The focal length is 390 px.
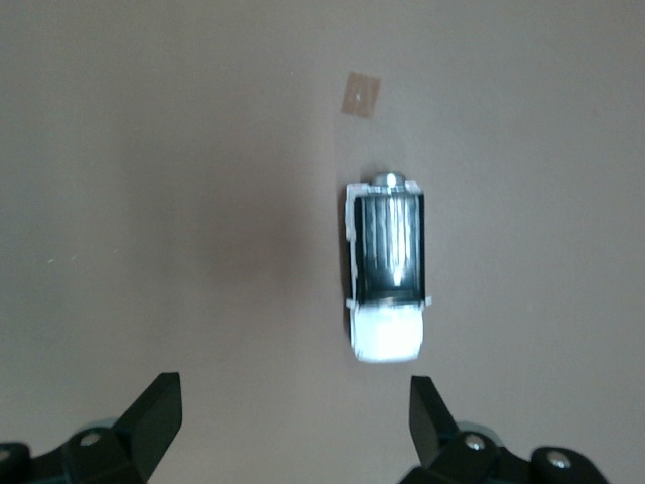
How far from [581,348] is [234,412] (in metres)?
0.28

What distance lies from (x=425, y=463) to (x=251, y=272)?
0.19 metres

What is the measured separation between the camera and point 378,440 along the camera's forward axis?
0.31 meters

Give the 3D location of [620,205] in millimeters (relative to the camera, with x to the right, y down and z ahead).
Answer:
(218, -28, 285)

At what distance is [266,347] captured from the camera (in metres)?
0.30

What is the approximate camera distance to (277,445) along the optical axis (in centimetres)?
30.8

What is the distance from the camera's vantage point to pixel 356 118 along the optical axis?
0.28m

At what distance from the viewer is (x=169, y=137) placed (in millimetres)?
277

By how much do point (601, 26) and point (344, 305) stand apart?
10.49 inches

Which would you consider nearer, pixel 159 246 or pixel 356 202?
pixel 356 202

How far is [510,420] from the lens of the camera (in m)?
0.31

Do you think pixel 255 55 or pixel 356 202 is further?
pixel 255 55

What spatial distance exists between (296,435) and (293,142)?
0.740 ft

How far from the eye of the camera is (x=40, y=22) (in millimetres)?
266

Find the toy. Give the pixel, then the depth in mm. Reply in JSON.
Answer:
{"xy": [388, 278], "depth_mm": 248}

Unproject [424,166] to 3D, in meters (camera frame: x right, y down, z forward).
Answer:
(0.072, -0.055, 0.281)

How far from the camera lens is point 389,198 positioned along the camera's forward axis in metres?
0.24

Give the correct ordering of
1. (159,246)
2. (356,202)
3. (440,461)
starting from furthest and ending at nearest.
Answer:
(159,246) → (356,202) → (440,461)
